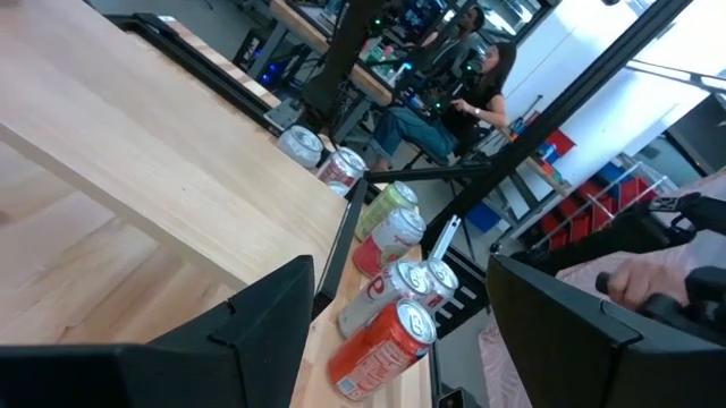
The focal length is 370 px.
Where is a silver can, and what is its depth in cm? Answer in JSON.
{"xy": [442, 278], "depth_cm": 46.5}
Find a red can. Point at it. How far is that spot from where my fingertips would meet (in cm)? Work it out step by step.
Where the fingertips would meet: at (399, 270), depth: about 11.0 cm
Red can: at (397, 234), depth: about 54.0 cm
Ahead = object depth - fingertip depth = 54.0 - 11.0 = 43.0 cm
Right of the fingertips: about 3.7 cm
Down from the fingertips: about 2.2 cm
Distance = sqrt(ahead^2 + right^2 + down^2) = sqrt(43.0^2 + 3.7^2 + 2.2^2) = 43.2 cm
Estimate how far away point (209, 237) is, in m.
0.239
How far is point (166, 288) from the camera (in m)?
0.353
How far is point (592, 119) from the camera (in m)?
3.392
